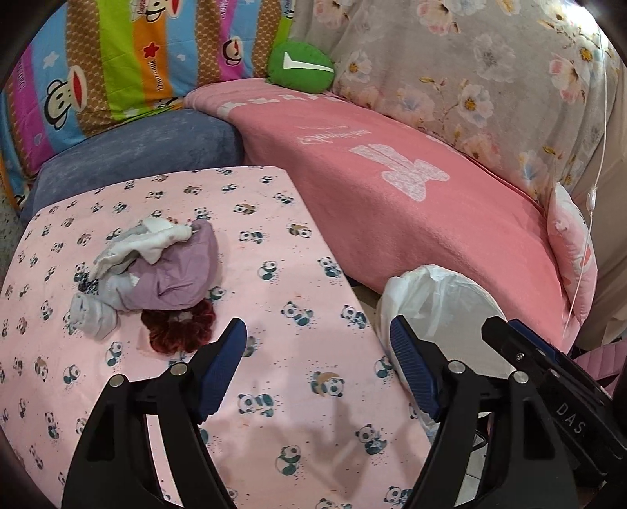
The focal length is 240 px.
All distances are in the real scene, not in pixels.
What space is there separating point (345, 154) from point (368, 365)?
0.43m

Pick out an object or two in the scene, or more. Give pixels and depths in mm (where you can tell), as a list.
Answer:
- green cushion [300, 67]: 905 mm
- dark red scrunchie [178, 331]: 202 mm
- panda-print table [298, 392]: 212 mm
- white cable [592, 192]
- pink blanket [412, 204]: 426 mm
- bin [439, 302]: 382 mm

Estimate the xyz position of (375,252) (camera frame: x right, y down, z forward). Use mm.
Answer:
(117, -9, 489)

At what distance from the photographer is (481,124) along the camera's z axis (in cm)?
67.7

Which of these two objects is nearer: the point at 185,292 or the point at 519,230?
the point at 185,292

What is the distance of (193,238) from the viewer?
23.4 cm

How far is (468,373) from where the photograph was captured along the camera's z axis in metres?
0.07

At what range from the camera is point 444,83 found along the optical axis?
674mm

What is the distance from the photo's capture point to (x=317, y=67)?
0.93 m

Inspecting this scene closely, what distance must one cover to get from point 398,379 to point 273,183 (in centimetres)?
39.3

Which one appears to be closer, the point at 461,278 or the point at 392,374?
the point at 392,374

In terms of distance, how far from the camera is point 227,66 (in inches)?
29.82

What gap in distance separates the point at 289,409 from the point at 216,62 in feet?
3.82

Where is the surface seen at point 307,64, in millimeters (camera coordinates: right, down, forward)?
(-59, -949, 906)

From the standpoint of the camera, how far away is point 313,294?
0.29m

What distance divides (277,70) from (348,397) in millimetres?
1290

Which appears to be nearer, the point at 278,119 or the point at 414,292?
the point at 414,292

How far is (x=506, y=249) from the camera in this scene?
0.41m
